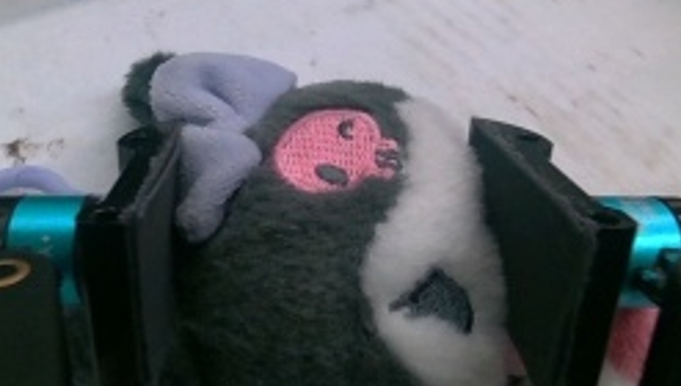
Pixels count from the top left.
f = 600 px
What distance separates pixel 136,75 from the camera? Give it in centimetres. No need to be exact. Roughly 14 centimetres.
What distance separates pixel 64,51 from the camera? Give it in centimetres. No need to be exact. Roughly 14 centimetres.
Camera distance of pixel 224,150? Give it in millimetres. Roughly 94 millimetres.
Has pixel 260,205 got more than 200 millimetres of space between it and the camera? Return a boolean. False
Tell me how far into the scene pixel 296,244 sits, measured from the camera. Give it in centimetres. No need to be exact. Roughly 9 centimetres.
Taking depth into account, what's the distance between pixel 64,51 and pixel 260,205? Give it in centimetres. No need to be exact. Roughly 8 centimetres.
